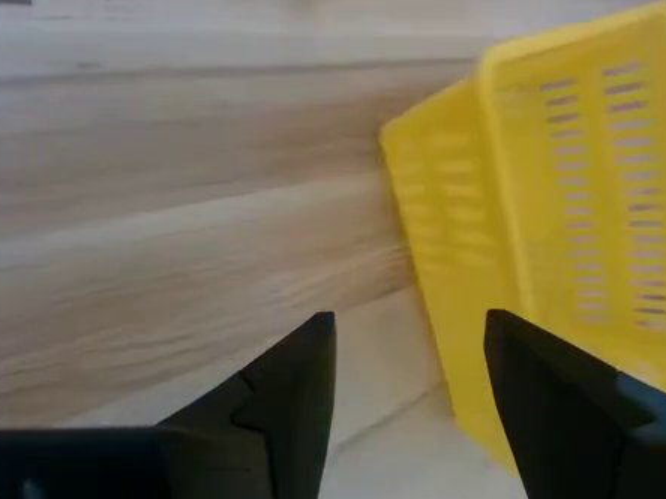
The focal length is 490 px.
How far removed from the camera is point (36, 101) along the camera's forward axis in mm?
112

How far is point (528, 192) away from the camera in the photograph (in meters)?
0.209

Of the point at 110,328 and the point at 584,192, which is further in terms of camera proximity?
the point at 584,192

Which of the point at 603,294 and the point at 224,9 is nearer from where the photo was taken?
the point at 224,9

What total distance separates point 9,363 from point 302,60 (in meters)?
0.109

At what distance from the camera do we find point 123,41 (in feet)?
0.394

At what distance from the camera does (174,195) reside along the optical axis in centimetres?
13.0

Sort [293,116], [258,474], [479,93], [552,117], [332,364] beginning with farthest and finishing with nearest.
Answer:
[552,117] → [293,116] → [479,93] → [332,364] → [258,474]

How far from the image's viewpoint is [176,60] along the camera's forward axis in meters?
0.127

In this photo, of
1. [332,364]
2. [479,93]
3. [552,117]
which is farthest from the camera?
[552,117]

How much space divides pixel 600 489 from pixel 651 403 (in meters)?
0.013

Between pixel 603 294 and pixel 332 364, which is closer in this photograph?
pixel 332 364

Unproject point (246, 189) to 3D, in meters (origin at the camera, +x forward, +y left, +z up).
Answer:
(0.140, 0.024, 0.017)

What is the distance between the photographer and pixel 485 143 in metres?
0.121

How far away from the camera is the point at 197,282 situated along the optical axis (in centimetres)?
13.5

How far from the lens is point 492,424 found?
0.578ft

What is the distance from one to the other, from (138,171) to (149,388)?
0.184ft

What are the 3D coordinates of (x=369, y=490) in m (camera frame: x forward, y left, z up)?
(0.175, -0.013, -0.087)

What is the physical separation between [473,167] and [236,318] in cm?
7.9

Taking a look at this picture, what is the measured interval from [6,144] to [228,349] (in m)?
0.073

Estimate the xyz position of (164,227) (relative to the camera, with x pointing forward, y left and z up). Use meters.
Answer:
(0.129, 0.044, 0.006)

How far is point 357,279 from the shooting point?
165 mm

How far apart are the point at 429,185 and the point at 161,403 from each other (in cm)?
9.9
